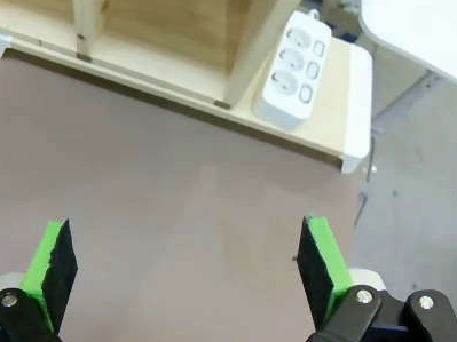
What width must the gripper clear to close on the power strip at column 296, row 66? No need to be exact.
roughly 0.07m
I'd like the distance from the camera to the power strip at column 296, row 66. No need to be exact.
Close to 0.54m.
